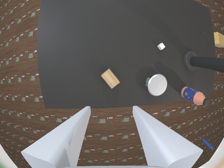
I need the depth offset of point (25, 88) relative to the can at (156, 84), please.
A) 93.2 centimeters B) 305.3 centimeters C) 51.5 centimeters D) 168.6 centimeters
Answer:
A) 93.2 centimeters
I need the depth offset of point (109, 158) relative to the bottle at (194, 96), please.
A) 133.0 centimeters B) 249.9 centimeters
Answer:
A) 133.0 centimeters
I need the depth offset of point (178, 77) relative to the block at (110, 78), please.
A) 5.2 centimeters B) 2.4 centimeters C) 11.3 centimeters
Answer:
A) 5.2 centimeters
